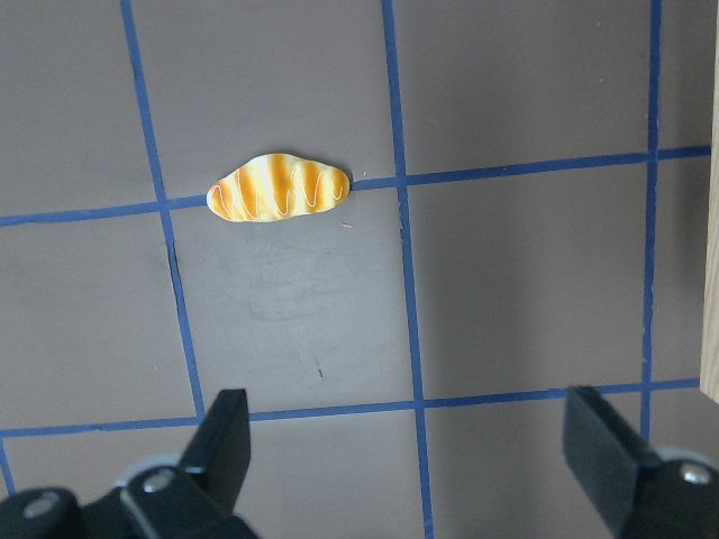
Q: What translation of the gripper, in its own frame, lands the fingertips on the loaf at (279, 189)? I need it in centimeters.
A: 10.4 to the left; 4.1 up; 35.0 forward
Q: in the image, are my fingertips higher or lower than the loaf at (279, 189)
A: lower
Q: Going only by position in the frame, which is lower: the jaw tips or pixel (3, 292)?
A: the jaw tips
